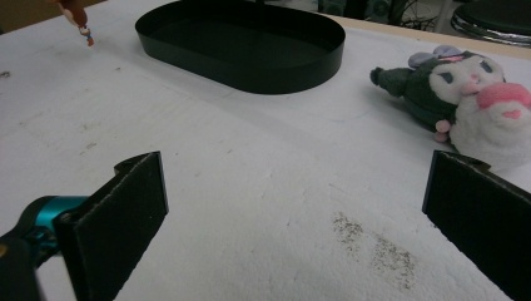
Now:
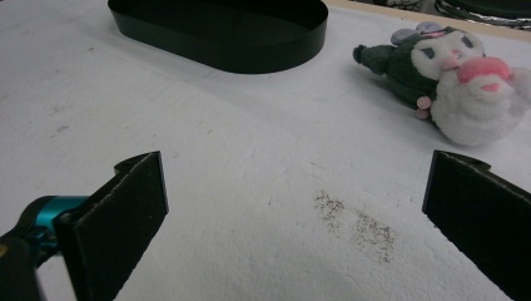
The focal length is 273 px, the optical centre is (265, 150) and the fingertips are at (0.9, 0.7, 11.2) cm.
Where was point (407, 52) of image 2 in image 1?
[425, 76]
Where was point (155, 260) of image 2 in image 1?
[177, 278]
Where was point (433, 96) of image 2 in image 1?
[452, 120]
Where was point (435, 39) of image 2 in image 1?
[453, 64]
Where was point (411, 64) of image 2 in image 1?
[429, 88]
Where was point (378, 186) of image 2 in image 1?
[397, 209]
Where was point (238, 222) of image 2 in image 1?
[258, 243]
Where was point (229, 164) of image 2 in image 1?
[249, 184]
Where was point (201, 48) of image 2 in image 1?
[221, 69]
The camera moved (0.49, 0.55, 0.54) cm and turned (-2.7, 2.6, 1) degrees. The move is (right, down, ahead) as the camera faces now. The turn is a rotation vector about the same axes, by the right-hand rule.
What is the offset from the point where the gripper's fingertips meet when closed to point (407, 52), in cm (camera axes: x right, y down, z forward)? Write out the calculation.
In image 1: (425, 76)
Lens distortion: small
Corrected for the turn = (425, 76) rotated by (2.7, -2.6, -1) degrees = (409, 61)
Shift in y = 61 - 52 = 9 px, too small to triangulate
Estimated depth ≈ 20.5 cm
Right of the camera = (x - centre x) * depth / focal length = (407 - 265) * 20.5 / 273 = 10.7 cm
Down from the camera = (y - centre y) * depth / focal length = (52 - 150) * 20.5 / 273 = -7.4 cm
From the fingertips = (right, down, depth) - fingertips = (10.7, -7.4, 20.5) - (0.9, 0.7, 11.2) = (9.8, -8.1, 9.3) cm
Between the fingers? no
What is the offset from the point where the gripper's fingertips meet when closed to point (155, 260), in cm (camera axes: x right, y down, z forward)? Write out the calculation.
In image 1: (177, 278)
Lens distortion: small
Corrected for the turn = (177, 278) rotated by (2.7, -2.6, -1) degrees = (167, 266)
Shift in x = 167 - 155 = 12 px
Pixels from centre = 167 - 265 = -98 px
Depth = (focal length * move right - pixels from centre * move ahead) / shift = (273 * 0.49 - (-98) * 0.54) / 12 = (133.77 - (-52.92)) / 12 = 186.69 / 12 = 15.6 cm
Right of the camera = (x - centre x) * depth / focal length = (155 - 265) * 15.6 / 273 = -6.3 cm
Down from the camera = (y - centre y) * depth / focal length = (260 - 150) * 15.6 / 273 = 6.3 cm
From the fingertips = (right, down, depth) - fingertips = (-6.3, 6.3, 15.6) - (0.9, 0.7, 11.2) = (-7.2, 5.6, 4.4) cm
Between the fingers? no
